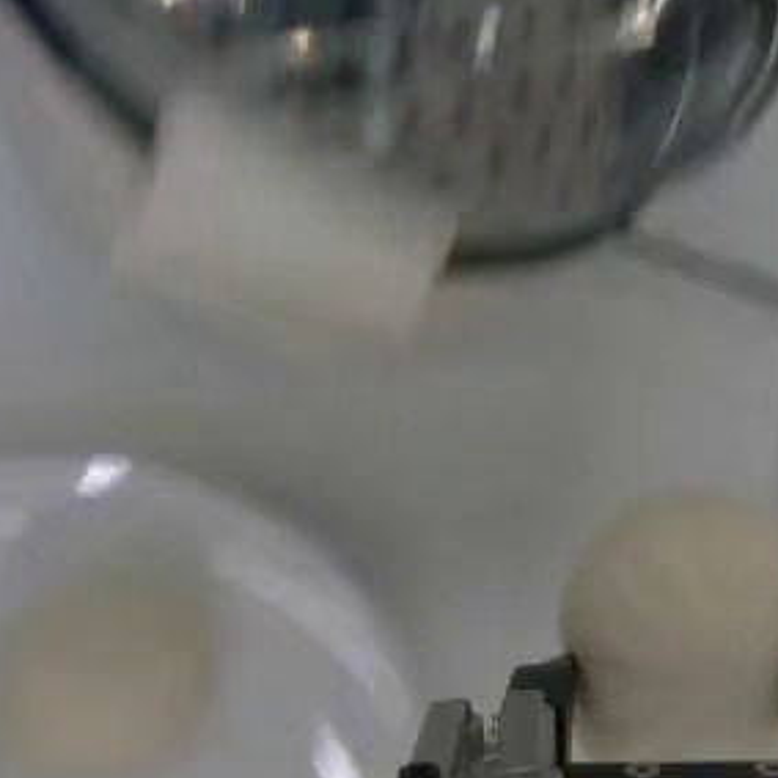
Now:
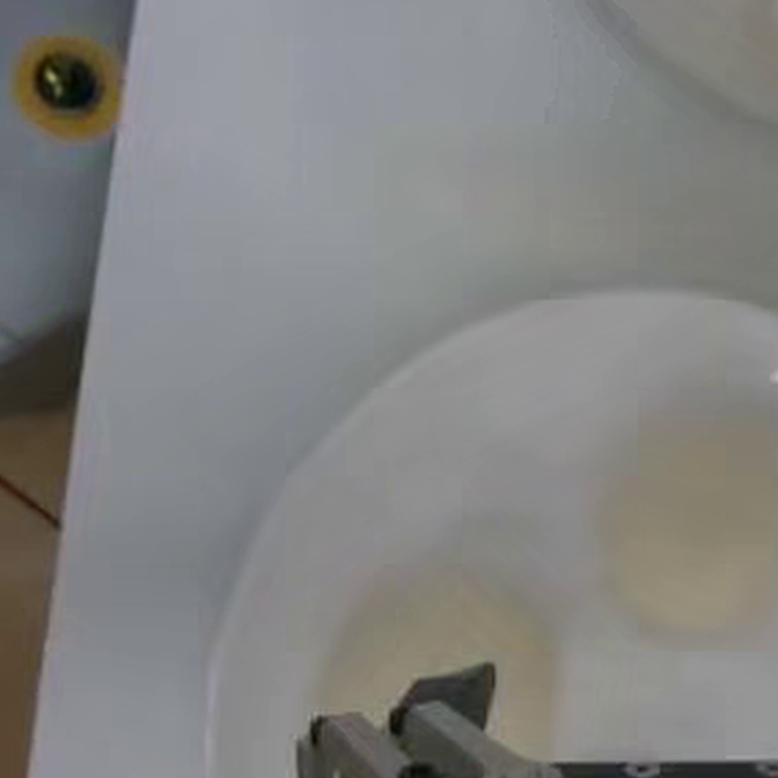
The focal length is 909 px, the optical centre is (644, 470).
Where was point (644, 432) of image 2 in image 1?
[55, 588]
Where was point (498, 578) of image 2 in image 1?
out of view
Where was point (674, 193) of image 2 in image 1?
[118, 373]
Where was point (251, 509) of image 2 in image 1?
out of view
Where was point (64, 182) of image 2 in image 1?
out of view
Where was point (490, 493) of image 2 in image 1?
out of view
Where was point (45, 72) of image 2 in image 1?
out of view
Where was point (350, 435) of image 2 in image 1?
out of view
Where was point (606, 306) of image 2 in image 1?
[12, 473]
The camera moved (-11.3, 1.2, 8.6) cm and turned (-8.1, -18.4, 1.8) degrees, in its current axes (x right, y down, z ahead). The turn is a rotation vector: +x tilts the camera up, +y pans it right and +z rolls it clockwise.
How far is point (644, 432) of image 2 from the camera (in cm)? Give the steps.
Same point in image 1: (55, 588)
Lens distortion: too large to triangulate
Depth by eye ~ 34.7 cm
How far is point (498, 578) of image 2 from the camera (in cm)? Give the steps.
Same point in image 1: out of view, so can't triangulate
Depth by eye ~ 33.6 cm
